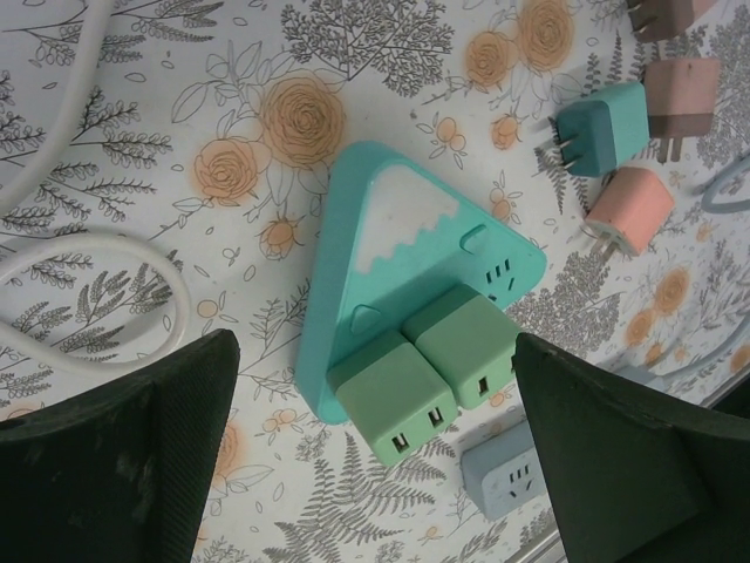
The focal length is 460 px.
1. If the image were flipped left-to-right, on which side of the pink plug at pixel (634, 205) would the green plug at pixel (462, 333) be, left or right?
right
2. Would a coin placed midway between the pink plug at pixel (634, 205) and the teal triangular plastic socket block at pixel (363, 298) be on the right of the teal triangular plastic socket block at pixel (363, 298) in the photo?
yes
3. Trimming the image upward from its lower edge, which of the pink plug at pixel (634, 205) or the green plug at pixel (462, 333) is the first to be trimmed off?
the green plug
